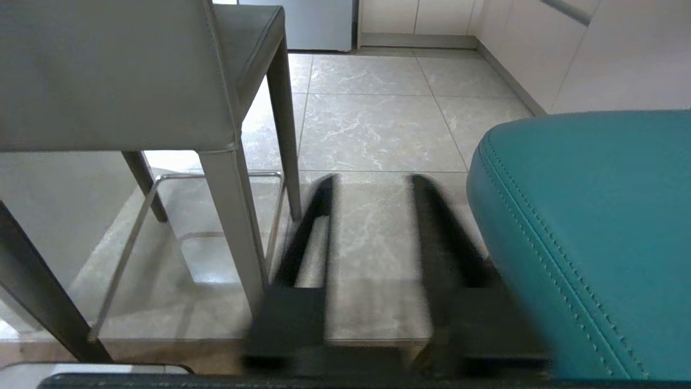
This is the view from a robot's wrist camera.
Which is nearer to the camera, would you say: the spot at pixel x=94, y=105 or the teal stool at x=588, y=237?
the teal stool at x=588, y=237
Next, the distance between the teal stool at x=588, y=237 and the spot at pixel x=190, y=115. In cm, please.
32.5cm
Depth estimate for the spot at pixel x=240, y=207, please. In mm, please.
415mm
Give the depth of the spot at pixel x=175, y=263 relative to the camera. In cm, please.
88.1cm
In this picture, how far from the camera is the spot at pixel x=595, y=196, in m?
0.193m
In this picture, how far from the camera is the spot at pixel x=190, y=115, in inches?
12.8in
